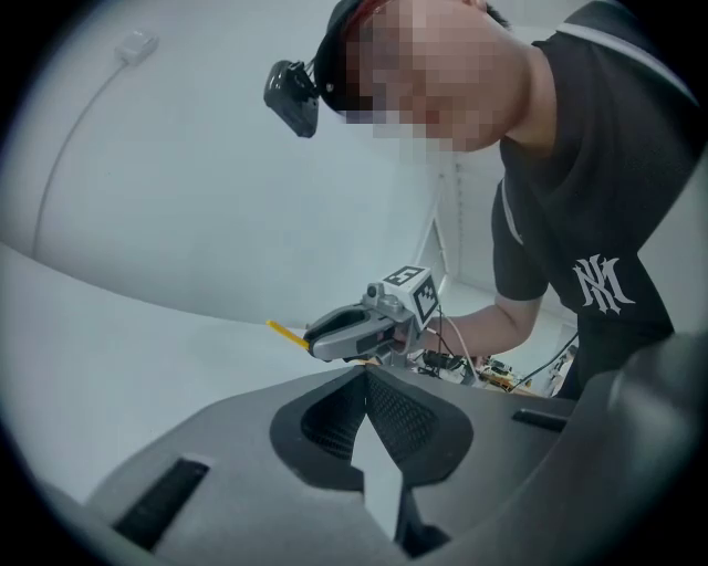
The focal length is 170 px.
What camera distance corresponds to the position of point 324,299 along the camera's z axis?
31.80 inches

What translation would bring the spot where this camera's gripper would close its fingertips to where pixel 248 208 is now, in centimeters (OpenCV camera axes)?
(-33.8, -28.0, 32.7)

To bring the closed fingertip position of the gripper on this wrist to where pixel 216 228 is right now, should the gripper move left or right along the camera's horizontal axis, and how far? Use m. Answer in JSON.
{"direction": "left", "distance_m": 0.406}

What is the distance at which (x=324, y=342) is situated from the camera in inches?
6.77

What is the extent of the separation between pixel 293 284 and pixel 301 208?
0.30 metres

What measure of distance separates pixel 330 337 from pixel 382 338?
66mm

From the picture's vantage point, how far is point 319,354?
0.545 feet

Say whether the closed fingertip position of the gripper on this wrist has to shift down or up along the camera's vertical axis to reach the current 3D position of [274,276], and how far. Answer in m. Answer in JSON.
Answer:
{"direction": "up", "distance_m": 0.072}

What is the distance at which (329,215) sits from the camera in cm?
68.3

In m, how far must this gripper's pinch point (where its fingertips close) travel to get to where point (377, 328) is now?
0.08

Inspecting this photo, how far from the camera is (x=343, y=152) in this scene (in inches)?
24.51

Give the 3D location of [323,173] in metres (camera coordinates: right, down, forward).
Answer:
(-0.129, -0.435, 0.591)

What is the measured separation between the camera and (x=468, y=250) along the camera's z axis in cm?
329.7

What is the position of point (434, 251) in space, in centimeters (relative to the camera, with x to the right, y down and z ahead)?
(156.8, -61.2, 314.1)

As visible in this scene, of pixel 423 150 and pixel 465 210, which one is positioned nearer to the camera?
pixel 423 150

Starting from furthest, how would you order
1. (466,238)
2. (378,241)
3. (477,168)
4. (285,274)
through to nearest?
1. (466,238)
2. (477,168)
3. (378,241)
4. (285,274)

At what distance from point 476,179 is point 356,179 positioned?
1935mm

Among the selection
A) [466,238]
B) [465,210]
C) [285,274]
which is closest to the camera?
[285,274]

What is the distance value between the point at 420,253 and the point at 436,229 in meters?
1.45

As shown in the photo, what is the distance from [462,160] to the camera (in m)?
1.50

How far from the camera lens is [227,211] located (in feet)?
1.29

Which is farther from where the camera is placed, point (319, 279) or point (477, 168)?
point (477, 168)

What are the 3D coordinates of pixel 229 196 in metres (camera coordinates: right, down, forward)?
(-0.363, -0.247, 0.382)

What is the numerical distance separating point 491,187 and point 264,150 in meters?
2.47

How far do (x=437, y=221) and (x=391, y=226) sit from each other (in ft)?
6.31

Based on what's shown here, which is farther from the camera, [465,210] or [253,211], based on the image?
[465,210]

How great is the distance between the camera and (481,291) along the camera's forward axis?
4307 mm
